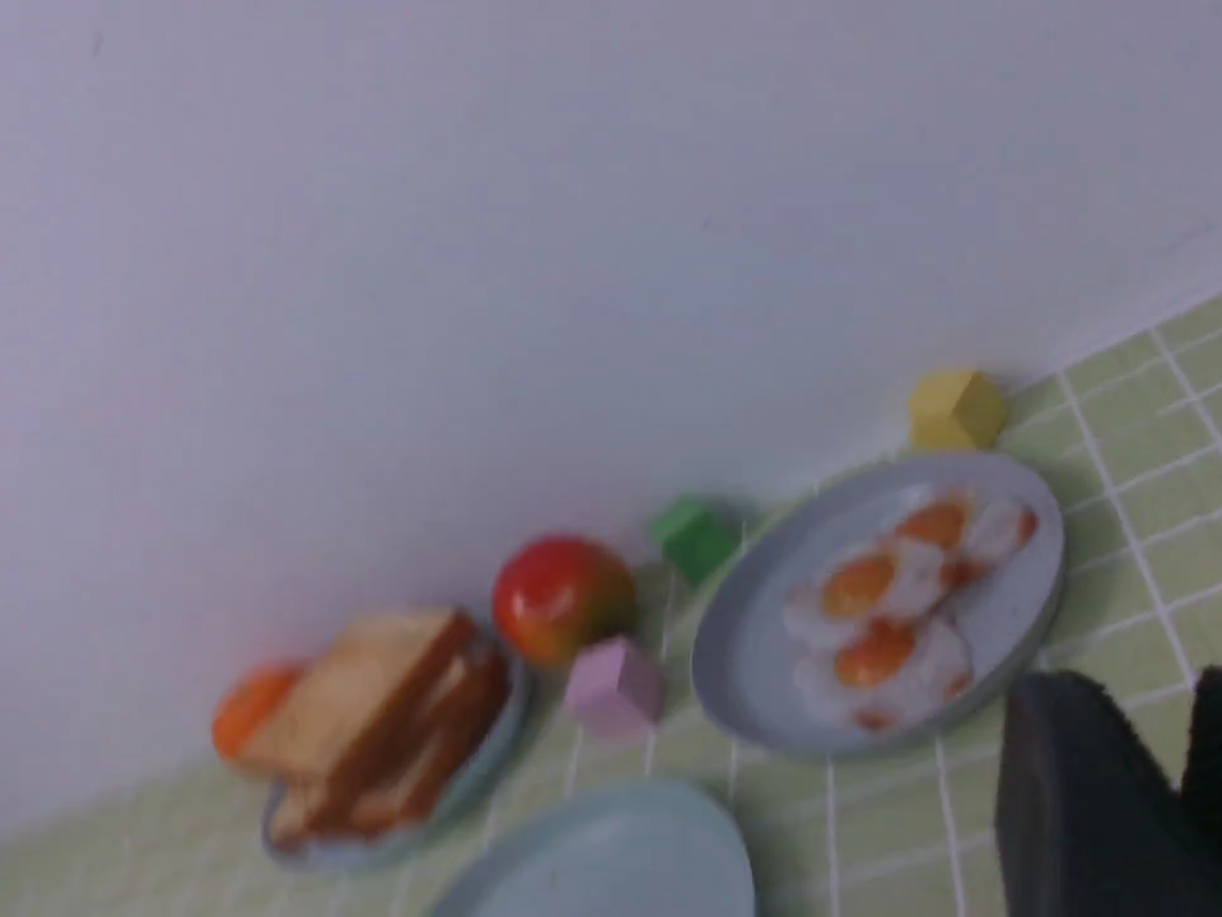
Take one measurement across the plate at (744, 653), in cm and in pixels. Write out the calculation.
True span ≈ 18.2 cm
Edges: (702, 703), (1061, 514)
Apparent span = sqrt((1061 - 702)^2 + (703 - 514)^2) = 406 px
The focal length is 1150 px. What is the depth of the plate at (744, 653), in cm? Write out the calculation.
Distance from the camera = focal length * true span / apparent span = 1150 * 18.2 / 406 = 51.6 cm
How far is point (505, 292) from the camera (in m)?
0.60
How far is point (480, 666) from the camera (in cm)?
63.7
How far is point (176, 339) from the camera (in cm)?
62.8
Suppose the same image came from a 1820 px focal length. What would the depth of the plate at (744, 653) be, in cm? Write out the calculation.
Distance from the camera = focal length * true span / apparent span = 1820 * 18.2 / 406 = 81.6 cm
